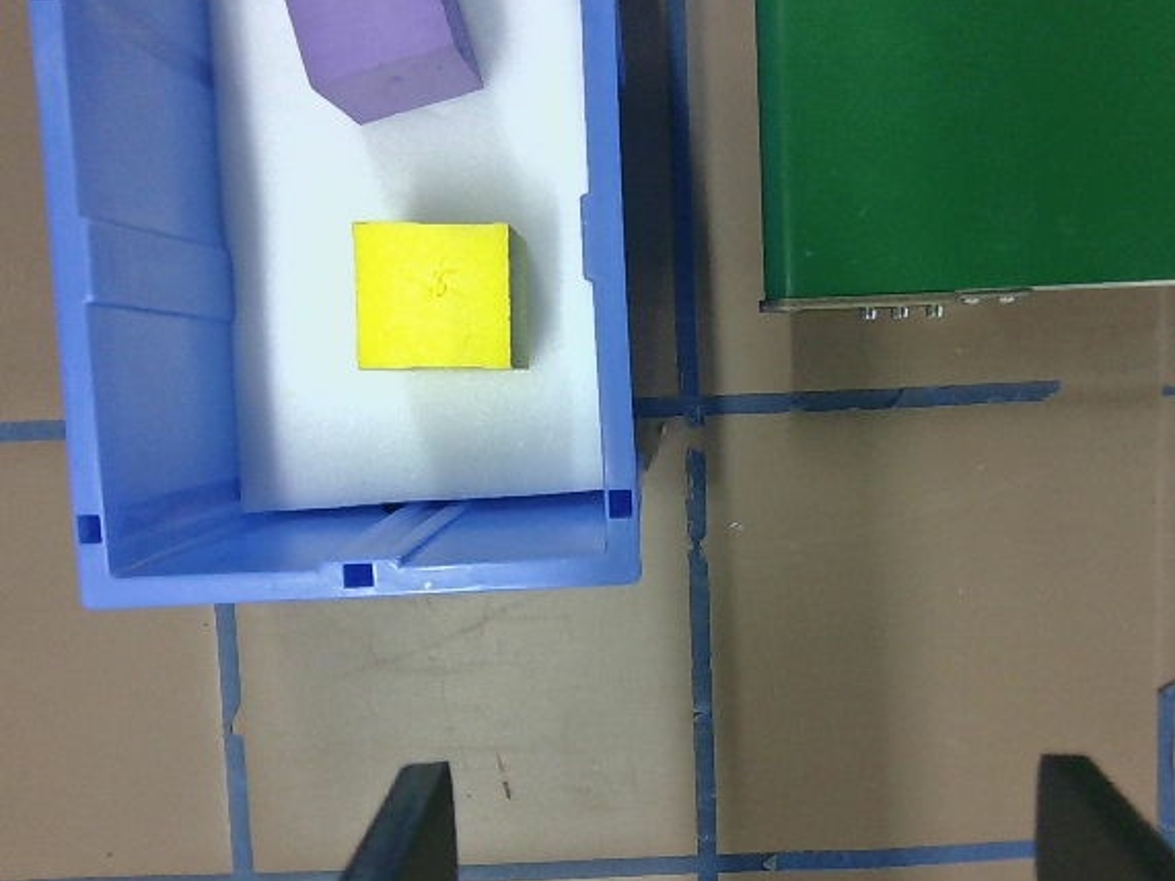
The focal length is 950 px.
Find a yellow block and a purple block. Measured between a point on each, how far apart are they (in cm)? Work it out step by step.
Yellow block: at (433, 283), depth ~ 38.8 cm
Purple block: at (373, 7), depth ~ 37.6 cm
Difference in the image plane ~ 10.9 cm
Depth difference = 38.8 - 37.6 = 1.2 cm
Distance = sqrt(difference in the image plane**2 + depth difference**2) = sqrt(10.9**2 + 1.2**2) = 11.0 cm
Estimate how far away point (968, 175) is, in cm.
39.8
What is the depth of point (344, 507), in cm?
44.8
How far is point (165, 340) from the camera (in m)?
0.389
